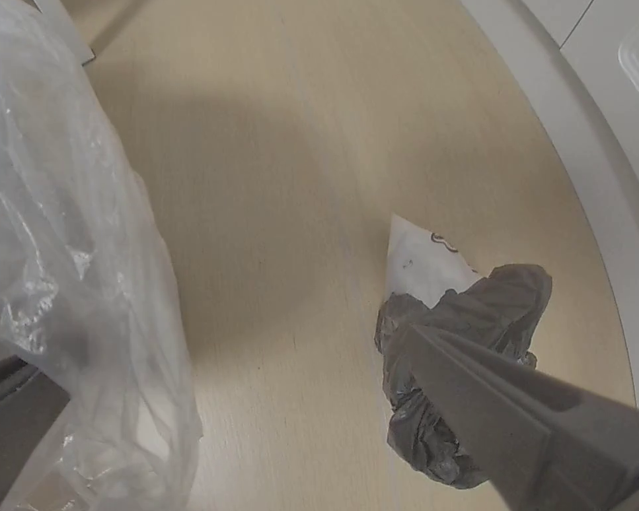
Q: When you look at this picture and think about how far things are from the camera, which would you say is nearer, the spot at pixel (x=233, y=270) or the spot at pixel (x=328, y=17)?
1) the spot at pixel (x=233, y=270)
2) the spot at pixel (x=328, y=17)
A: 1) the spot at pixel (x=233, y=270)
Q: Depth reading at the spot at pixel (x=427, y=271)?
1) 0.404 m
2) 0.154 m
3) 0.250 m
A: 3) 0.250 m
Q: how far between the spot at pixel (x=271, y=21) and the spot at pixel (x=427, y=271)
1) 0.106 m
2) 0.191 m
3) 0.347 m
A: 3) 0.347 m
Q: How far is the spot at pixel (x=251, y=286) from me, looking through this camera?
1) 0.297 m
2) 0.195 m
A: 1) 0.297 m
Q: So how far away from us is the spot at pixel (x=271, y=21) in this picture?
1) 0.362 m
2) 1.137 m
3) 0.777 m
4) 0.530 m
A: 1) 0.362 m
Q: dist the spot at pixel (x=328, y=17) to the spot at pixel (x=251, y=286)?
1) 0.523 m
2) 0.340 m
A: 2) 0.340 m
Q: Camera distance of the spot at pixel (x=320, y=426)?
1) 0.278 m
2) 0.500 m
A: 1) 0.278 m
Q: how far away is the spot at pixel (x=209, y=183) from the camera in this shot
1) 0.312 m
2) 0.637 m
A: 1) 0.312 m
